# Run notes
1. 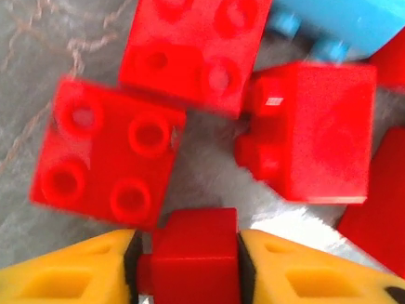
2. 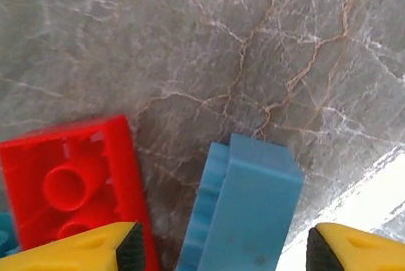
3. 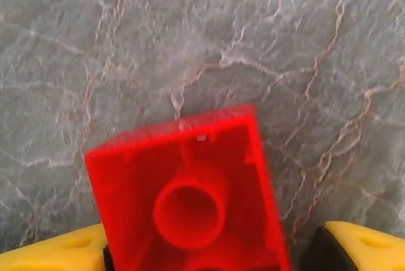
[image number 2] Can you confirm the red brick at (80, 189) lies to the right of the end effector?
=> No.
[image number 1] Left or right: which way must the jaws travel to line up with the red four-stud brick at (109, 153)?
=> Left.
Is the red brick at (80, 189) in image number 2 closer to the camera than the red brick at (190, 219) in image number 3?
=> No.
